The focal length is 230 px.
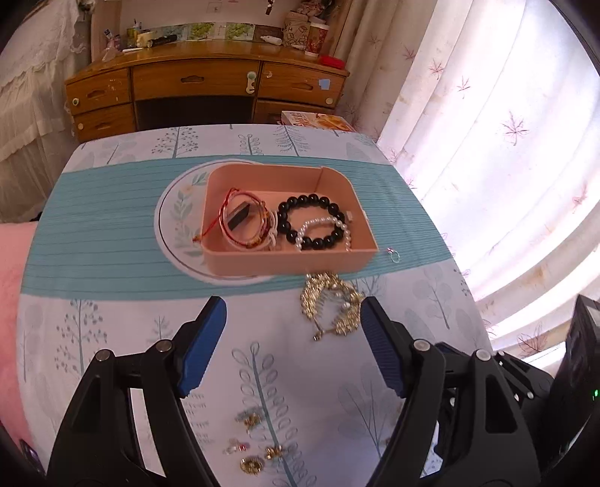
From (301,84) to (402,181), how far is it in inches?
23.31

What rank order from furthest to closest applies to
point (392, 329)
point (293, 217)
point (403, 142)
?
point (403, 142) → point (293, 217) → point (392, 329)

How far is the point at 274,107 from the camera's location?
79.5 cm

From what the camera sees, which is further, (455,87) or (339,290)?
(455,87)

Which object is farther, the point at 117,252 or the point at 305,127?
the point at 305,127

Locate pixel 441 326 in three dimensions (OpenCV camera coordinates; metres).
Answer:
(0.191, 0.118, 0.236)

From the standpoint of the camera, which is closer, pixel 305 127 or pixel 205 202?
pixel 205 202

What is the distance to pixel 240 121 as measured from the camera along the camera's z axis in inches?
32.65

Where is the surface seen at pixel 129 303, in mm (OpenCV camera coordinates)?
(-161, 67, 177)

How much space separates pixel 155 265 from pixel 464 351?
0.39 m

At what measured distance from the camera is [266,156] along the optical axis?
353 millimetres

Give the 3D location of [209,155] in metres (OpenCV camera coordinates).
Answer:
(-0.130, -0.123, 0.326)

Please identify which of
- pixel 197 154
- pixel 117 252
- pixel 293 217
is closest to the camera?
pixel 117 252

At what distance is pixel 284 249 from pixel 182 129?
1.011ft

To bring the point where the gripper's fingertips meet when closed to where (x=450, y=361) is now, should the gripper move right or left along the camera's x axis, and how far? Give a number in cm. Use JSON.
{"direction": "right", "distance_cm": 6.1}

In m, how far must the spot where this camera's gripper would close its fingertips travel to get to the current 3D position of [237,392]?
0.11

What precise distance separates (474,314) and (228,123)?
96.5 cm

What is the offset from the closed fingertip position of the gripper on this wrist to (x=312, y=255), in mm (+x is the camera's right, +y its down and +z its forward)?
(17, -16, 80)

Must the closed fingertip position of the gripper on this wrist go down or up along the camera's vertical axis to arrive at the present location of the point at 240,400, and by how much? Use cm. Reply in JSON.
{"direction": "down", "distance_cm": 10.6}

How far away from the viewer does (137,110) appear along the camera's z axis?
2.131ft

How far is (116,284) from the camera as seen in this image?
18.3 cm

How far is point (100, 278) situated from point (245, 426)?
206mm

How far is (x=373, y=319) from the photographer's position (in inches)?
3.81

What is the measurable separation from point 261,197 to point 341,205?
104 millimetres

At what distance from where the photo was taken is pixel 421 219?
35.0 cm

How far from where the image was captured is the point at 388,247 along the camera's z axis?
0.29 metres

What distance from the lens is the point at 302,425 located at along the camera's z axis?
0.492ft
